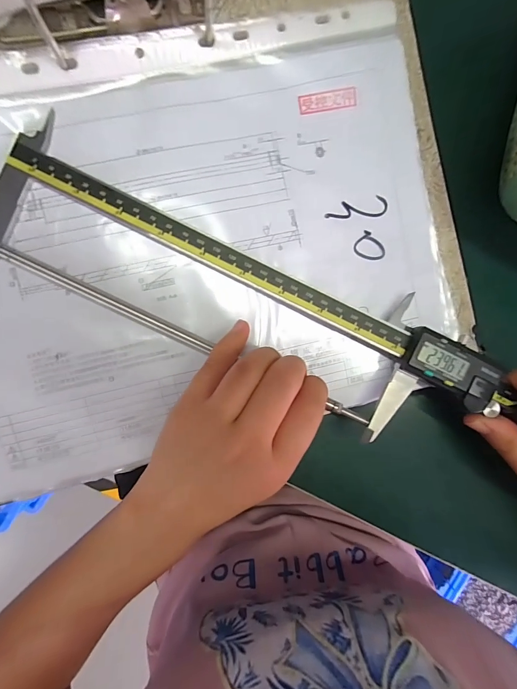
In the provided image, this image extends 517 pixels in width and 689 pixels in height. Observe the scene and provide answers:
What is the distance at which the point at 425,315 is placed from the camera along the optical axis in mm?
220

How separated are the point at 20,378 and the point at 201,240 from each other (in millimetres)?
133

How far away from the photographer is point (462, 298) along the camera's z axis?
9.36 inches

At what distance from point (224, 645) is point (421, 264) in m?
0.262

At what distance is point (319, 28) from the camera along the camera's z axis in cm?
20.4

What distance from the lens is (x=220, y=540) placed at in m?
0.307

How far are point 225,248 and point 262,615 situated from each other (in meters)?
0.233

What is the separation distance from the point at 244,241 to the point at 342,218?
0.064 meters

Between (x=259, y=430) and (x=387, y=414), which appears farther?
(x=387, y=414)

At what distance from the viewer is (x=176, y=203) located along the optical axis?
0.202 meters

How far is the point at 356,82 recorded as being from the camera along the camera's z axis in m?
0.209

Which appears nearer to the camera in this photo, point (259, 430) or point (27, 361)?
point (259, 430)

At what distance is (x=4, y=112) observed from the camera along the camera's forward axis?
0.623 feet

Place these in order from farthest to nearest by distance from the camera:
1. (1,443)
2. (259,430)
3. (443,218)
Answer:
1. (443,218)
2. (1,443)
3. (259,430)

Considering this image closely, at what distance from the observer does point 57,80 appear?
7.55 inches

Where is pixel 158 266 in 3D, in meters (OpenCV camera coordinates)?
(-0.060, -0.046, 0.205)

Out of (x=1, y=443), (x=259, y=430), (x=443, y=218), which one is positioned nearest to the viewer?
(x=259, y=430)

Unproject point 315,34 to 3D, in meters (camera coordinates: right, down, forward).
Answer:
(0.033, -0.180, 0.205)

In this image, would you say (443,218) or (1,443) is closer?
(1,443)

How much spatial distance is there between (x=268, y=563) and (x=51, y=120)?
342 millimetres

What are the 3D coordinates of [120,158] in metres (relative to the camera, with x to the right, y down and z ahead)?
(-0.079, -0.106, 0.198)

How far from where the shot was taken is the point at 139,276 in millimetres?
204

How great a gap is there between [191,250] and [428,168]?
0.554 feet
